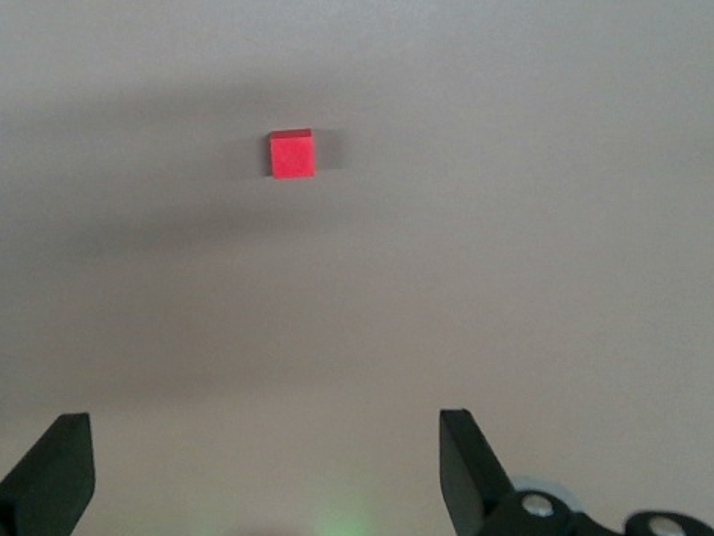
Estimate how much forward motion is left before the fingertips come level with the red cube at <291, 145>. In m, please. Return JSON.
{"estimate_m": 0.340}
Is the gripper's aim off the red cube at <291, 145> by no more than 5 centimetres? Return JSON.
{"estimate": false}
